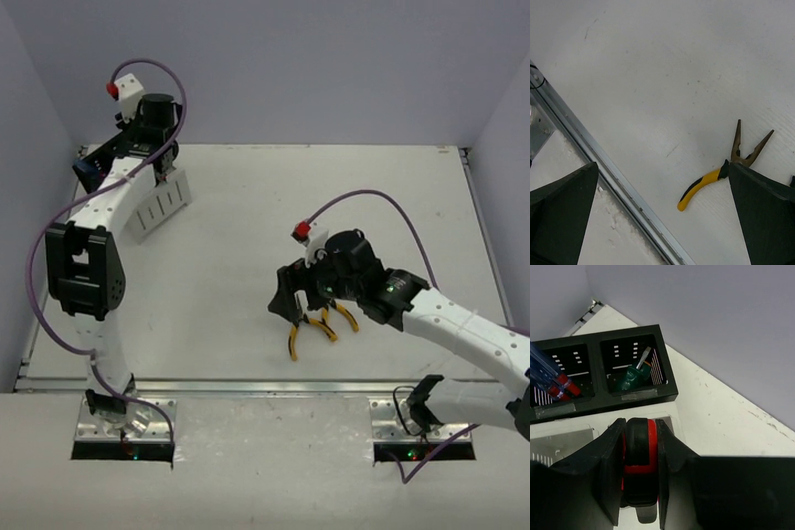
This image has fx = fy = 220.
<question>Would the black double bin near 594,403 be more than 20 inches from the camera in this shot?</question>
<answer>No.</answer>
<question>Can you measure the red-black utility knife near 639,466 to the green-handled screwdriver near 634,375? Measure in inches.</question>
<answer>8.6 inches.</answer>
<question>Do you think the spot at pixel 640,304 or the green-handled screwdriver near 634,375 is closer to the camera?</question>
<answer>The green-handled screwdriver near 634,375.</answer>
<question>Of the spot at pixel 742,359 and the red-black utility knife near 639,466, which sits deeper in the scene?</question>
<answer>The spot at pixel 742,359.</answer>
